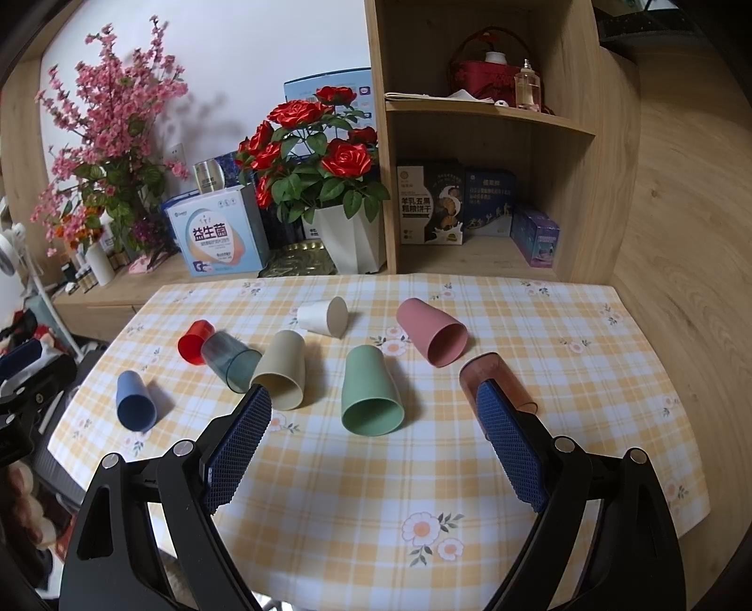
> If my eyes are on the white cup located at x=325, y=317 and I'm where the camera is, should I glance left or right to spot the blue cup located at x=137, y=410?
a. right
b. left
b
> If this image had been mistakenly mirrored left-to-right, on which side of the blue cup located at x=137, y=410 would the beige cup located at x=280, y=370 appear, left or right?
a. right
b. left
b
